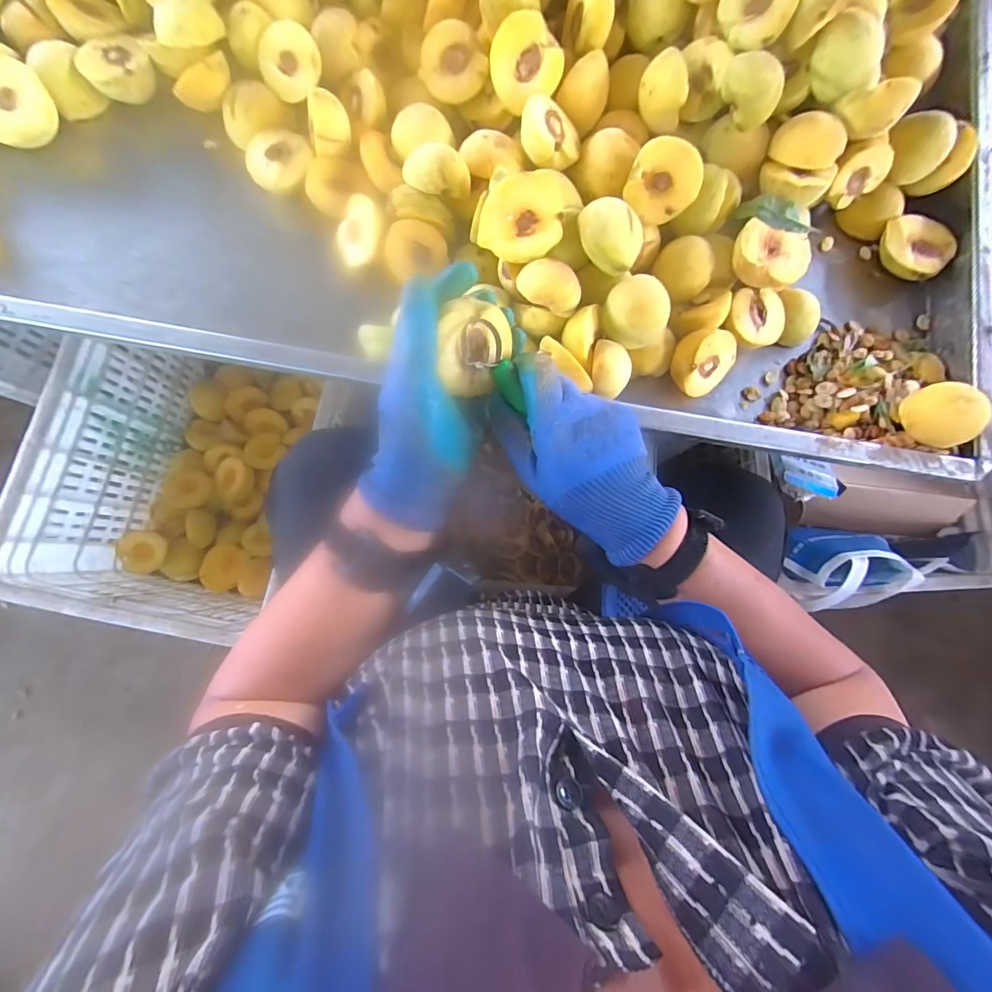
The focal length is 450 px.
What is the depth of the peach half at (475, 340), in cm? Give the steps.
Edge pixels: (470, 295), (470, 399)
Real size ~ 7.3 cm
Size in pixels = 399 - 295 = 104 px
Distance from the camera = focal length * real size / size in pixels = 450 * 7.3 / 104 = 31.6 cm
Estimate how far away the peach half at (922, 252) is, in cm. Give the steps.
Edge pixels: (878, 247), (957, 247)
Real size ~ 9.2 cm
Size in pixels = 957 - 878 = 79 px
Distance from the camera = focal length * real size / size in pixels = 450 * 9.2 / 79 = 52.4 cm
